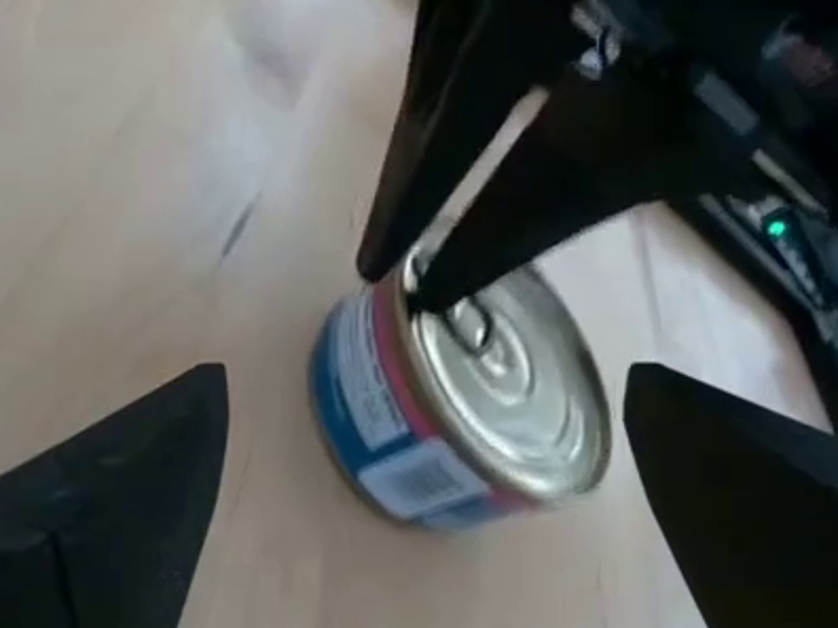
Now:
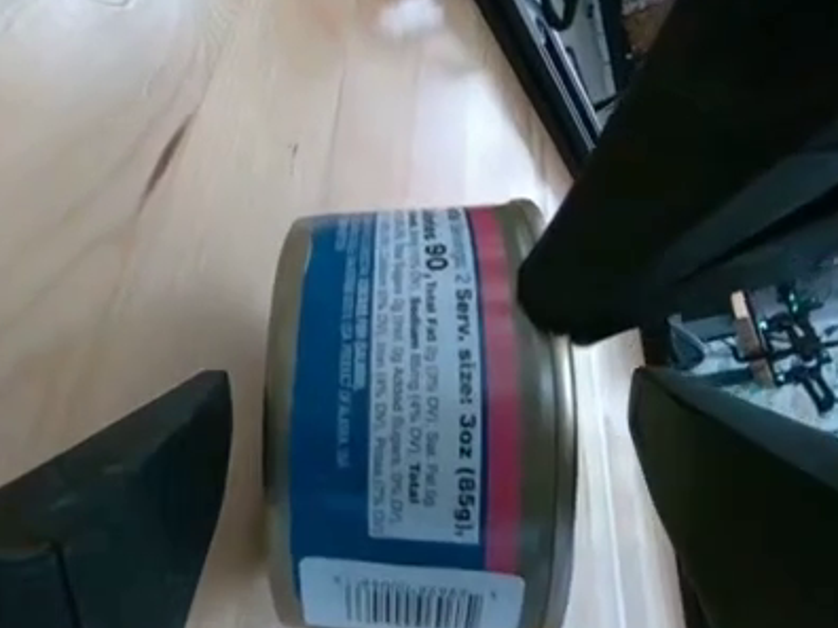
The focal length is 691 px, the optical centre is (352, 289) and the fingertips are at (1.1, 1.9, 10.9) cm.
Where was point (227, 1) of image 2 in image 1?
[281, 116]
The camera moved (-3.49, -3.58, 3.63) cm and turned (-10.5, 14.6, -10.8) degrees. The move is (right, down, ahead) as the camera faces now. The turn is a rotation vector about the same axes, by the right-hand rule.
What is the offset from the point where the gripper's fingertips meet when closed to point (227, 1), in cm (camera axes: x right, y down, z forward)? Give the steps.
Same point in image 1: (281, 116)
Lens distortion: small
Without the rotation = (281, 116) rotated by (10.5, -14.6, 10.8) degrees = (135, -71)
Parallax in x = 135 − 227 = -92 px
Pixels from centre = 135 − 352 = -217 px
Depth = (focal length × move right − pixels from centre × move ahead) / parallax = (691 × (-3.49) − (-217) × 3.63) / (-92) = (-2411.59 − (-787.71)) / (-92) = -1623.88 / (-92) = 17.7 cm
Right of the camera = (x − centre x) × depth / focal length = (227 − 352) × 17.7 / 691 = -3.2 cm
Down from the camera = (y − centre y) × depth / focal length = (1 − 289) × 17.7 / 691 = -7.4 cm
From the fingertips = (right, down, depth) − fingertips = (-3.2, -7.4, 17.7) − (1.1, 1.9, 10.9) = (-4.3, -9.3, 6.8) cm
Between the fingers? no
